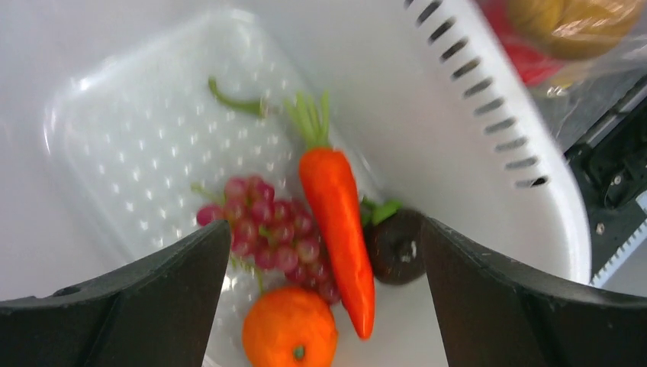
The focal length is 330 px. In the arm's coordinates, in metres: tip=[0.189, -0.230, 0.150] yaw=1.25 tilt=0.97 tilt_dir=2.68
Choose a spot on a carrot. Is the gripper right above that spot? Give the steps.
Carrot: pixel (326, 177)
Where the gripper would land: (297, 219)
Error right in the picture: about 0.020 m
Error up in the picture: about 0.031 m
Picture right, in the arm's axes = (cos(yaw), sin(yaw)) = (cos(1.25), sin(1.25)) = (0.315, 0.949)
Picture up, in the arm's axes = (-sin(yaw), cos(yaw)) = (-0.949, 0.315)
Move = error right * picture right + error up * picture up = 0.020 * (0.315, 0.949) + 0.031 * (-0.949, 0.315) = (-0.023, 0.029) m
Goal = tip + move = (0.189, -0.230) + (-0.023, 0.029) = (0.166, -0.201) m
Distance to move = sqrt((-0.023)^2 + 0.029^2) = 0.037 m
Lined up (within 0.02 m)? 0.037 >= 0.02, so no
